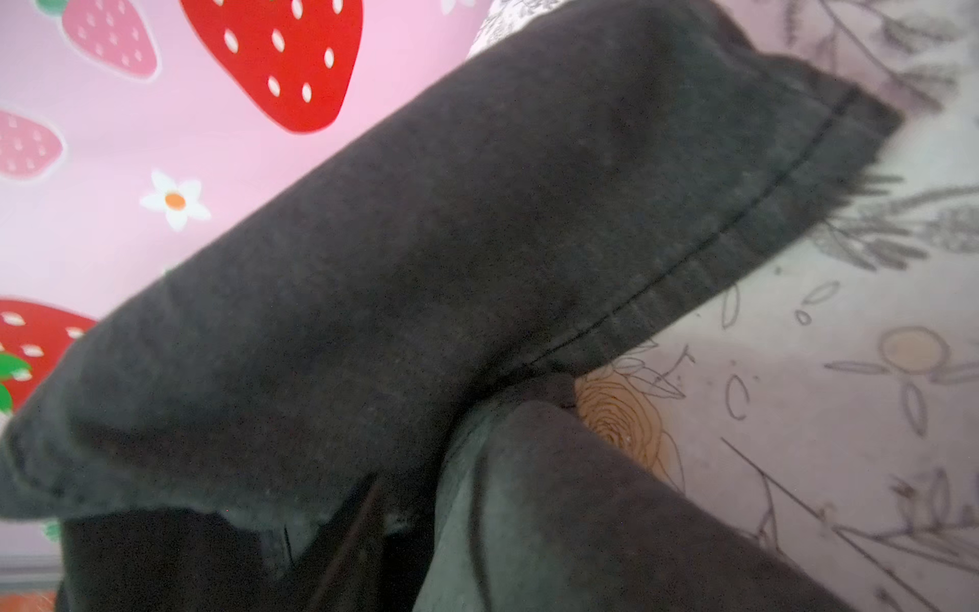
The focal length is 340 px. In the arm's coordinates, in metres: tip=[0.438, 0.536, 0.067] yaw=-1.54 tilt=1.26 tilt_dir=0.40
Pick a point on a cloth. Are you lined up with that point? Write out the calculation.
Cloth: pixel (430, 275)
Going straight down, the gripper lands at: (574, 507)
Offset right in the image ~ 0.005 m (measured parallel to the ground, though from here the point appears left of the landing spot)
Offset up in the image ~ 0.056 m
Image right, in the arm's axes = (cos(yaw), sin(yaw)) = (cos(-1.54), sin(-1.54)) = (0.031, -1.000)
Image up, in the arm's axes = (-sin(yaw), cos(yaw)) = (1.000, 0.031)
Move = offset right * image right + offset up * image up = 0.005 * (0.031, -1.000) + 0.056 * (1.000, 0.031) = (0.056, -0.003) m
Target = tip + move = (0.438, 0.536) + (0.056, -0.003) = (0.494, 0.533) m
Length of the move = sqrt(0.056**2 + (-0.003)**2) = 0.056 m
Lined up (within 0.02 m)? 0.056 >= 0.02, so no
